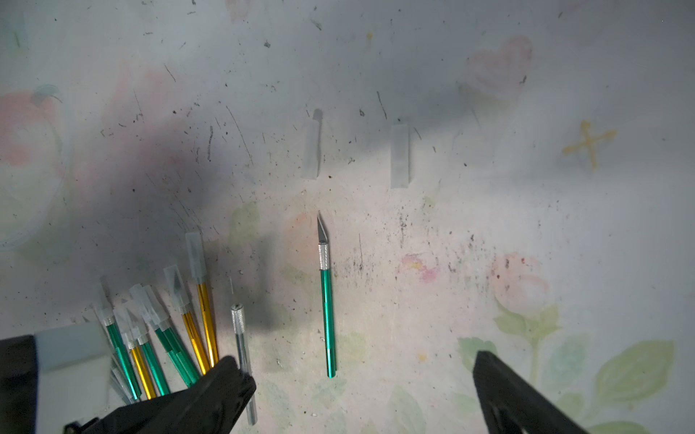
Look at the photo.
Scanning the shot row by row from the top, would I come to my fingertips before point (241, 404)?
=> Yes
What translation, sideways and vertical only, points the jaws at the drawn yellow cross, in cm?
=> 14.4 centimetres to the right / 6.5 centimetres up
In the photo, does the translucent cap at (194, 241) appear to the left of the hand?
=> Yes
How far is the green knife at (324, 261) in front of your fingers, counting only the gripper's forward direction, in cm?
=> ~10.8 centimetres
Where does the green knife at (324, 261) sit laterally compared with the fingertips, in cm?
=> 2.3 centimetres to the left
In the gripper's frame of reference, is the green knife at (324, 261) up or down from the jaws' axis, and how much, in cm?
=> 2.9 centimetres down
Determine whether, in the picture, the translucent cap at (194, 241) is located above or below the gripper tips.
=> Above
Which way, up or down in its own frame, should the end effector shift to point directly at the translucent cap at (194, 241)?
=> Down
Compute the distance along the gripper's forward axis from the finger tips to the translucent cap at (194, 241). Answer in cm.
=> ~14.5 centimetres
